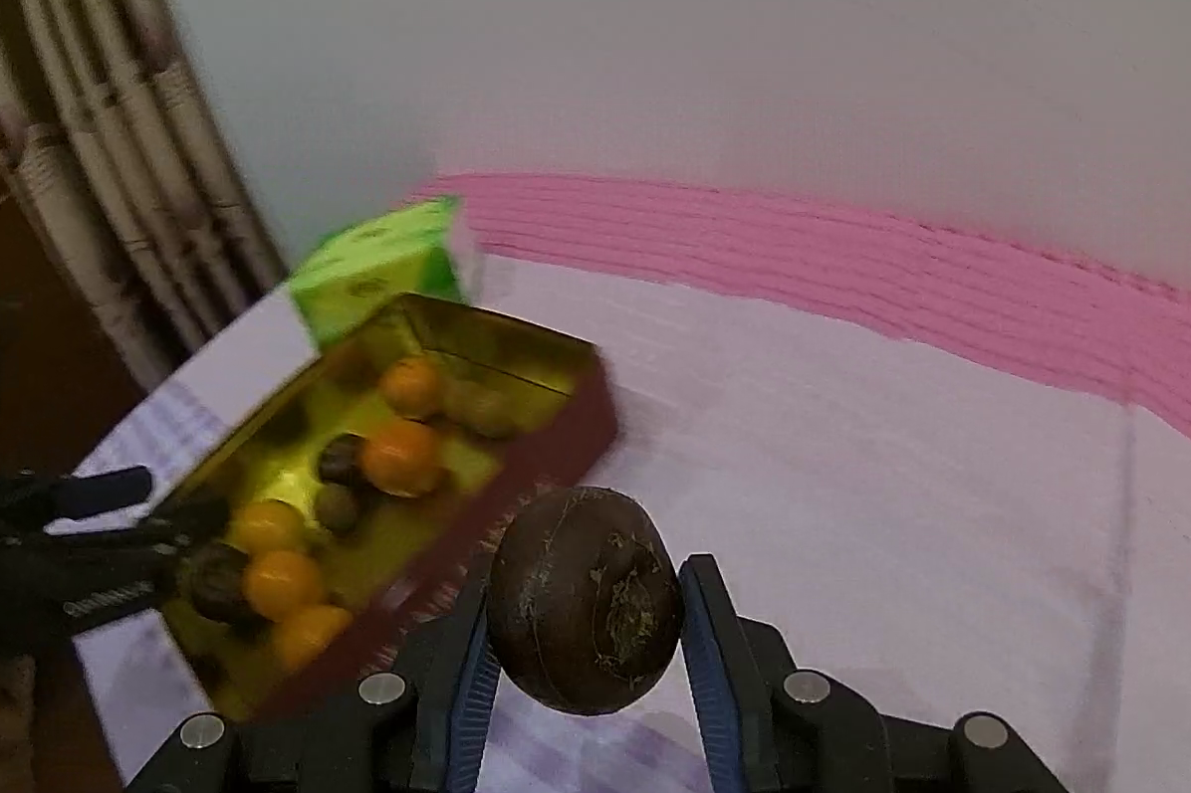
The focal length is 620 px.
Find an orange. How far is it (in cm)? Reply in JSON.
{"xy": [399, 460], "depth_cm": 29.3}
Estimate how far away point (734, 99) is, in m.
0.43
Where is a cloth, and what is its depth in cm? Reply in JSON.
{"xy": [953, 531], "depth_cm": 22.6}
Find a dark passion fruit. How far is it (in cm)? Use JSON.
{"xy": [583, 590], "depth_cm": 9.4}
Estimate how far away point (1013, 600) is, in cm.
19.5
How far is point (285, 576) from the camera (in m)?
0.25
